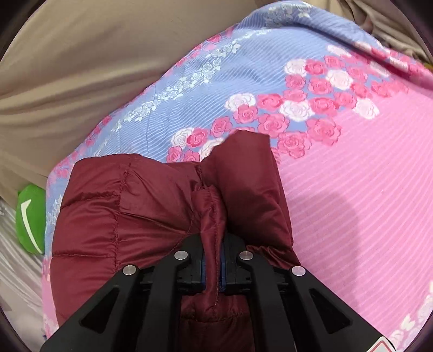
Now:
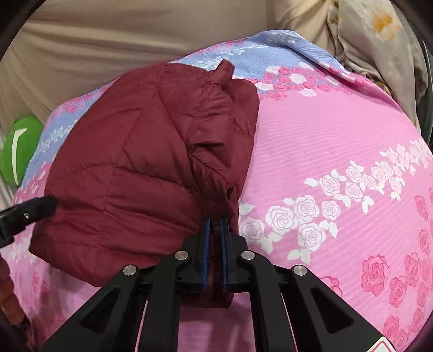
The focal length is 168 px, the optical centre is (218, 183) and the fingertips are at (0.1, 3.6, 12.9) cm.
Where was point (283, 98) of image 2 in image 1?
[338, 139]
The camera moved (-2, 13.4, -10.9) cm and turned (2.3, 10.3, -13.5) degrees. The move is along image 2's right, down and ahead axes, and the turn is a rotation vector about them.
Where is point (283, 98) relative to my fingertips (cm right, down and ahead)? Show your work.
In image 1: (338, 139)
Lens distortion: too large to triangulate
Depth by eye: about 24.9 cm
Right of the camera: about 11.2 cm
Down from the camera: about -14.5 cm
From the fingertips = (right, down, depth) - fingertips = (11.2, -14.5, 24.9) - (0.1, 3.6, 12.9) = (11.1, -18.1, 12.0) cm
Would the fingertips close on that exact spot? no
